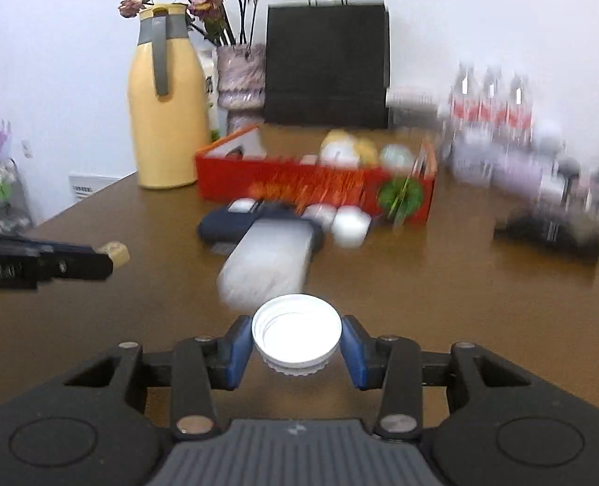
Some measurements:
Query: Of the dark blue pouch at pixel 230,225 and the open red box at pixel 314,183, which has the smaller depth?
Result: dark blue pouch
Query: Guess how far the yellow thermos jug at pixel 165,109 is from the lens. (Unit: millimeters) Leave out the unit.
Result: 483
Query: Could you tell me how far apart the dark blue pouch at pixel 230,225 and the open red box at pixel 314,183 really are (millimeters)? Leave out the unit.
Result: 127
